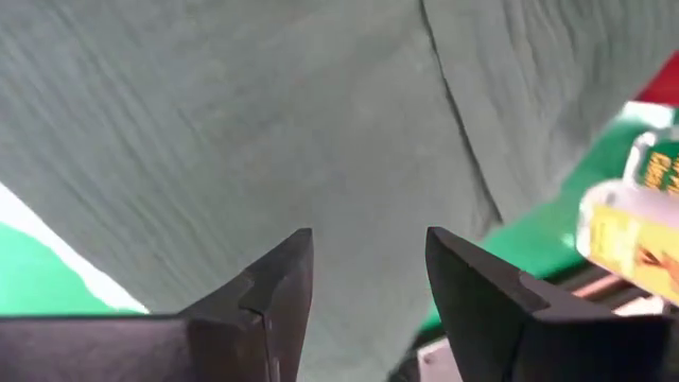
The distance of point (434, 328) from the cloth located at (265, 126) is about 23.7 cm.
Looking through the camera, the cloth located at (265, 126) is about 18.8 cm away.
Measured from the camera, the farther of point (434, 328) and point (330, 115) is point (434, 328).
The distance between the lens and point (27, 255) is 18.8 cm.
